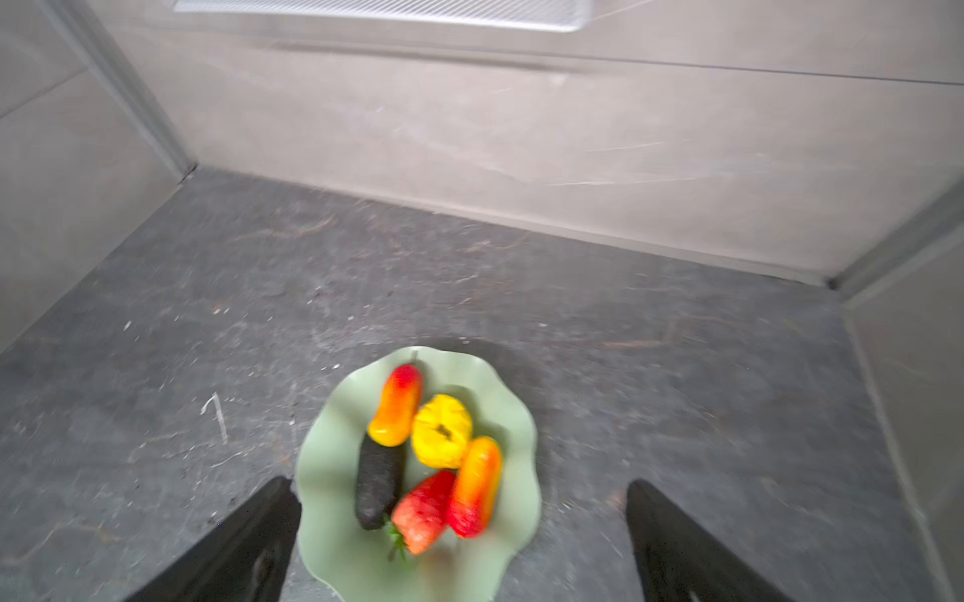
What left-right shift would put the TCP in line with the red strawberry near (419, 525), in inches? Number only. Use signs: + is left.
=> 1.9
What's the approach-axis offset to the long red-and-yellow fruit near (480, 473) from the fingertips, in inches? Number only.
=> 5.9
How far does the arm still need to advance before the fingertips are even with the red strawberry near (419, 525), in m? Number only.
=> 0.126
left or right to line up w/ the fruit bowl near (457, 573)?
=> left
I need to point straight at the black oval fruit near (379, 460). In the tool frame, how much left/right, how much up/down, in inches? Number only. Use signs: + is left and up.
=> (3.6, -7.6)
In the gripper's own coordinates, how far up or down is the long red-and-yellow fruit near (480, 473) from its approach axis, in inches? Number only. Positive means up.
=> -7.2
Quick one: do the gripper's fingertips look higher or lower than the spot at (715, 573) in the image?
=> higher
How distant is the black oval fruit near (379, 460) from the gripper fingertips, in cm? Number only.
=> 27.5
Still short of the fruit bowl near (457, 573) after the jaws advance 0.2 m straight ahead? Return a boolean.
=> false
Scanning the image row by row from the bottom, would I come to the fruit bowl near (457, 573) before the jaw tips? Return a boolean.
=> true
